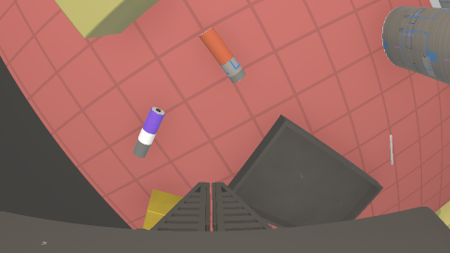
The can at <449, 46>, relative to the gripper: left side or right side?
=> right
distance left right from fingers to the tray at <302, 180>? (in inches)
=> right: 4.0 in
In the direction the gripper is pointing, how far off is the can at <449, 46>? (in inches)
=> about 1.6 in
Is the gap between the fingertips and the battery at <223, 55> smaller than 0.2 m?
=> yes
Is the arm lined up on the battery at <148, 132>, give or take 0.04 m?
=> no
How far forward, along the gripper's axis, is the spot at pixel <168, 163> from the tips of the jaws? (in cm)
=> about 13.2 cm
